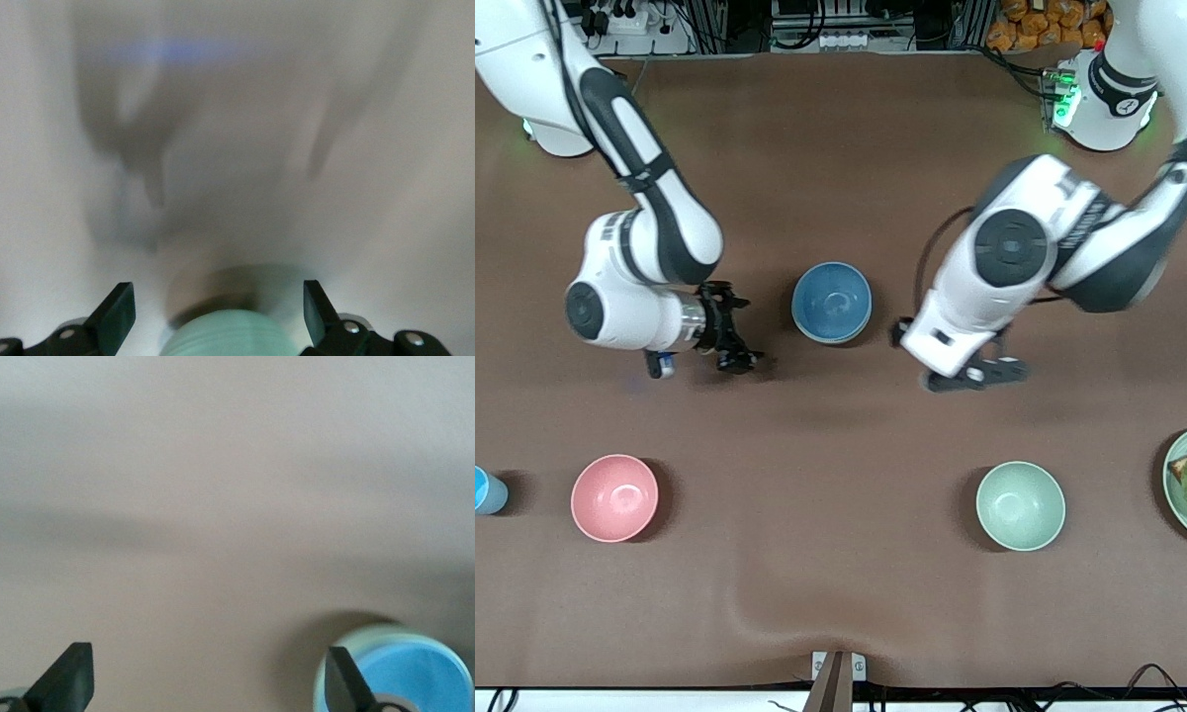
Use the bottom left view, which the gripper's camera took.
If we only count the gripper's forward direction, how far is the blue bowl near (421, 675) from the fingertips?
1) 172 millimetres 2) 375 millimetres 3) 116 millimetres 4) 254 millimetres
1
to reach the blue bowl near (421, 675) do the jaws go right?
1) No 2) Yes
2
